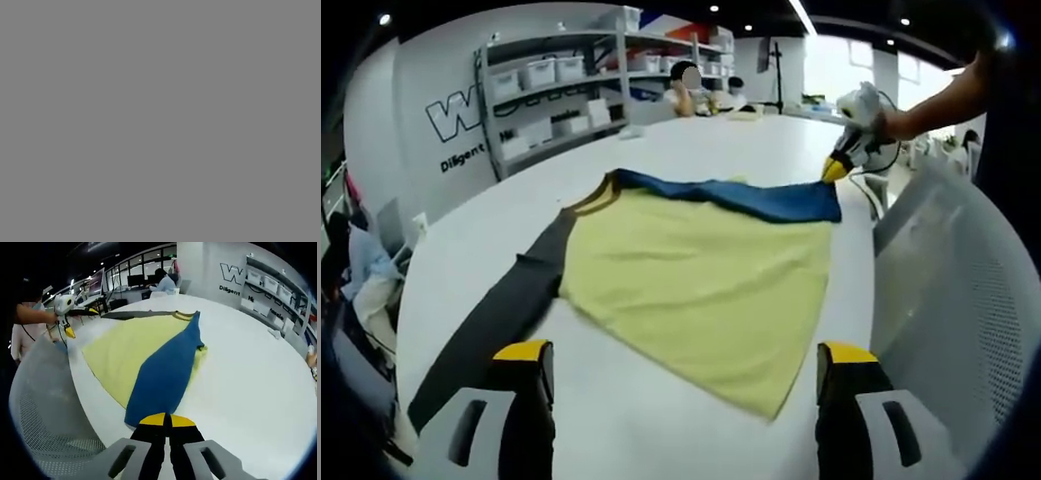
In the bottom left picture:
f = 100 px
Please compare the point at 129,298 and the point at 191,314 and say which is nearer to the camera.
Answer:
The point at 191,314.
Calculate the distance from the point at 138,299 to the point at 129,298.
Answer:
0.351 m.
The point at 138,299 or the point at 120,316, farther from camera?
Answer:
The point at 138,299.
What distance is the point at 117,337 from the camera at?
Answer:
0.316 m.
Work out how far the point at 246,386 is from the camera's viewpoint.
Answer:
0.185 m.
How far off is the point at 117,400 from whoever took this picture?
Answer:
0.173 m.
